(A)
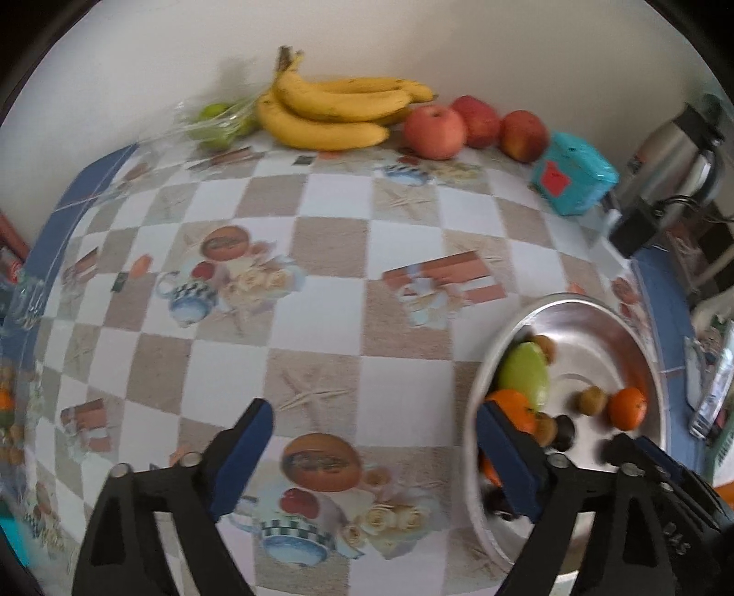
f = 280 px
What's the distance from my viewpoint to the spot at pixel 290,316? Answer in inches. 8.1 in.
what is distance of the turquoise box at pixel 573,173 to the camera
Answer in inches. Depth: 8.8 in.
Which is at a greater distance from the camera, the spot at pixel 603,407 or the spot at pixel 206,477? I'd go with the spot at pixel 603,407.
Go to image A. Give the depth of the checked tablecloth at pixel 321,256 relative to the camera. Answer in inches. 8.9 in.
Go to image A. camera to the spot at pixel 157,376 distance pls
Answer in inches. Roughly 7.0 in.
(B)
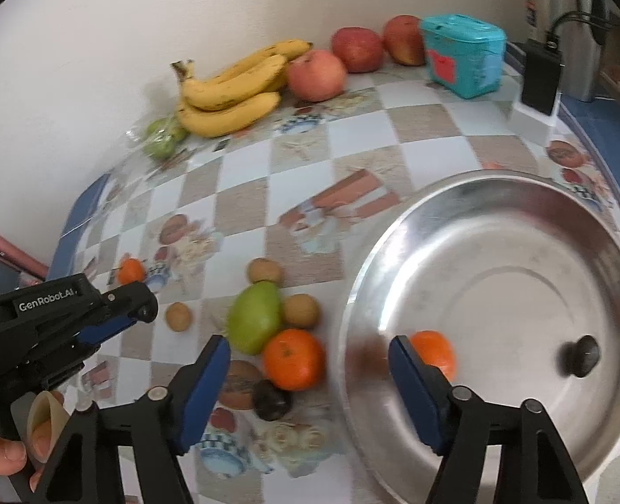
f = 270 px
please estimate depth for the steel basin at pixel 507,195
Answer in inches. Around 6.1 in.
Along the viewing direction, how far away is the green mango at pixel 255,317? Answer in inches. I'd say 6.8 in.
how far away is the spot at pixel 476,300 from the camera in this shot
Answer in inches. Looks like 6.1 in.
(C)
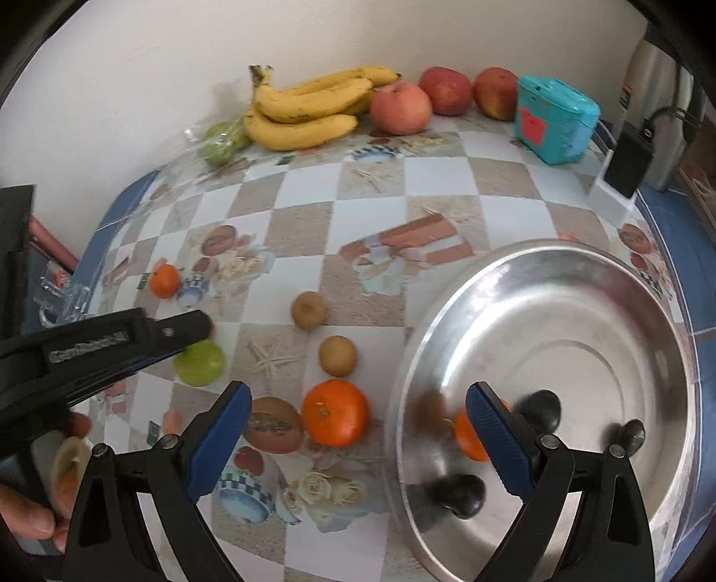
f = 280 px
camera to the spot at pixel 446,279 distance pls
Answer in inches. Somewhere near 7.5 in.
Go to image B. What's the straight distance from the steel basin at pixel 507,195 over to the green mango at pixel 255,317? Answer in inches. The distance is about 7.8 in.
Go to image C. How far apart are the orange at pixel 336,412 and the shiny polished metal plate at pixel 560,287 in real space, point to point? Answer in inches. Best guess: 6.8 in.
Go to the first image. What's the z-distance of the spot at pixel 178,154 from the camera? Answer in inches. Its depth is about 11.5 in.
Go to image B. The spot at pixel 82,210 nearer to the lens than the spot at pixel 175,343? No
